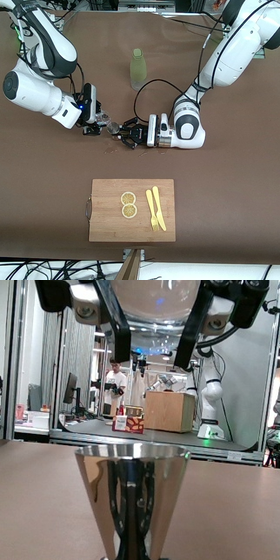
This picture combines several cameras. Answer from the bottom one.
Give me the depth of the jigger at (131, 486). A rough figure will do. The jigger at (131, 486) sits about 0.11 meters away.
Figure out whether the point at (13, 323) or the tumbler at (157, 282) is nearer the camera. The tumbler at (157, 282) is nearer the lens.
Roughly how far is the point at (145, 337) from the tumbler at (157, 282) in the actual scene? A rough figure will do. Close to 0.04 meters.
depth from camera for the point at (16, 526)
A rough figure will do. It's about 0.43 meters away.
